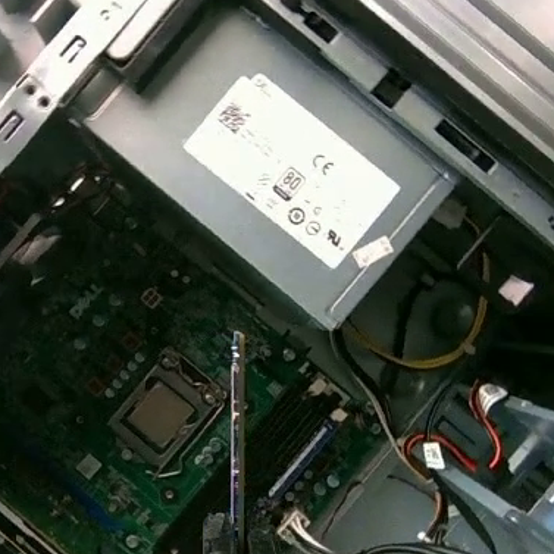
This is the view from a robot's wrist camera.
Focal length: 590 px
- How broad is the CPU socket? Answer in millimetres. Digits only.
= 65
- What's the distance to the green motherboard from the camera position? Answer in millimetres. Digits only.
= 377
